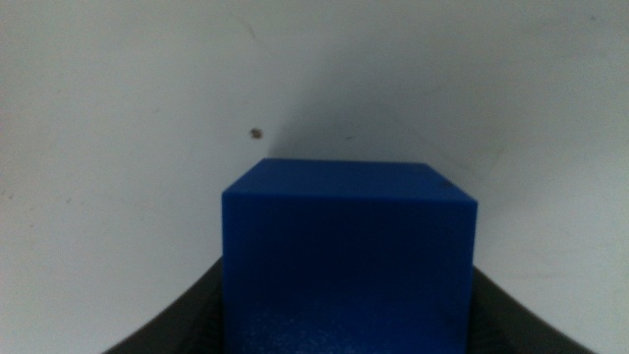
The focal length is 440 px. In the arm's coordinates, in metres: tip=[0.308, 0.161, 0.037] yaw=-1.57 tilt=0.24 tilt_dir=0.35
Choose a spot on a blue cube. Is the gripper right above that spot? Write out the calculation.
Blue cube: pixel (349, 257)
Where the gripper would land: (339, 294)
Gap right in the picture ≈ 0.003 m
Gap up in the picture ≈ 0.017 m
Picture right, in the arm's axes = (cos(yaw), sin(yaw)) = (cos(-1.57), sin(-1.57)) = (0.001, -1.000)
Picture up, in the arm's axes = (-sin(yaw), cos(yaw)) = (1.000, 0.001)
Move = gap right × picture right + gap up × picture up = 0.003 × (0.001, -1.000) + 0.017 × (1.000, 0.001) = (0.017, -0.003) m
Goal = tip + move = (0.308, 0.161) + (0.017, -0.003) = (0.325, 0.158) m
Length of the move = √(0.017² + (-0.003)²) = 0.017 m
Lined up (within 0.02 m)? 0.017 < 0.02, so yes
